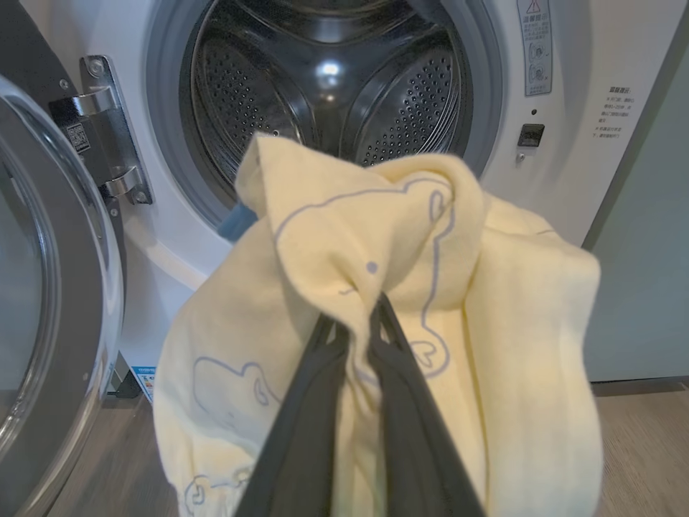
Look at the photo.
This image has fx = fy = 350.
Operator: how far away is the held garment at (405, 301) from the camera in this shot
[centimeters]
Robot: 9.3 cm
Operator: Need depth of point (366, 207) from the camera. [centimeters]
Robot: 8.7 cm
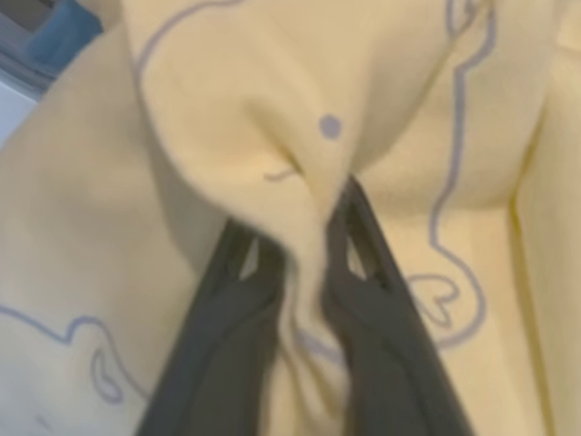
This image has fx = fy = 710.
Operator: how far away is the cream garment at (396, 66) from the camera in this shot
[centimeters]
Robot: 8.4 cm
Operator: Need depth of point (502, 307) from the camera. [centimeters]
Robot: 9.4 cm
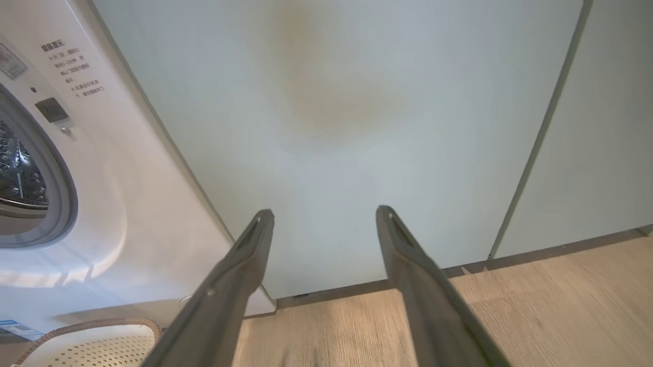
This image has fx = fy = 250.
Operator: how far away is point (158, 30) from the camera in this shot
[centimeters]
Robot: 18.9 cm
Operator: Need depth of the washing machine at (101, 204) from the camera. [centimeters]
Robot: 30.8 cm
